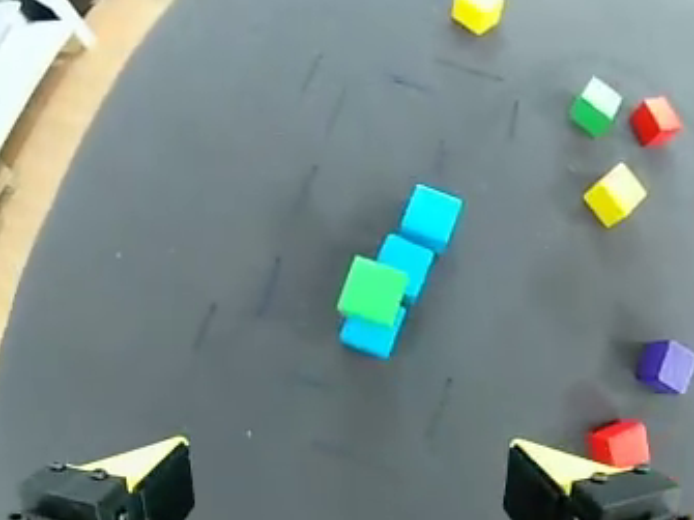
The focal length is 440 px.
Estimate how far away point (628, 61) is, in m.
0.311
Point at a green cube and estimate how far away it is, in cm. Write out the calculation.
Location: (376, 286)
Edges: (344, 282), (401, 301)
Apparent size = sqrt((401 - 344)^2 + (301 - 282)^2) = 60 px
True size ≈ 3.1 cm
Depth = focal length * true size / apparent size = 440 * 3.1 / 60 = 22.7 cm
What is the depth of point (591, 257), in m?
0.279
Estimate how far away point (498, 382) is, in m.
0.267
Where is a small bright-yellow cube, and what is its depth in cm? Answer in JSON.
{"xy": [477, 7], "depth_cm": 29.3}
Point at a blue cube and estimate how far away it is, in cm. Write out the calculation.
Location: (431, 216)
Edges: (406, 208), (454, 227)
Apparent size = sqrt((454 - 406)^2 + (227 - 208)^2) = 52 px
True size ≈ 3.2 cm
Depth = focal length * true size / apparent size = 440 * 3.2 / 52 = 27.1 cm
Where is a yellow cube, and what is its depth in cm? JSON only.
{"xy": [614, 195], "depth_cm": 25.7}
